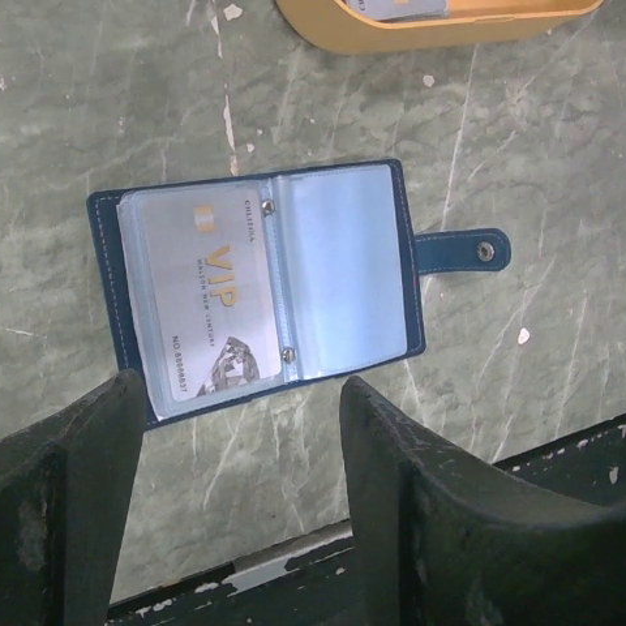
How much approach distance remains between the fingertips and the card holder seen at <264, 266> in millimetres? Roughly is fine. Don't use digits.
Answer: ninety-eight millimetres
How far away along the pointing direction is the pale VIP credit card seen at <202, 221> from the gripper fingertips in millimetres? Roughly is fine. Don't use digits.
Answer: one hundred three millimetres
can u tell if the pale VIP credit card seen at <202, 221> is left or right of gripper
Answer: left
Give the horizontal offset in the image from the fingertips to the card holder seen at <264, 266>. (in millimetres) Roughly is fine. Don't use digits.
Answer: five millimetres to the right
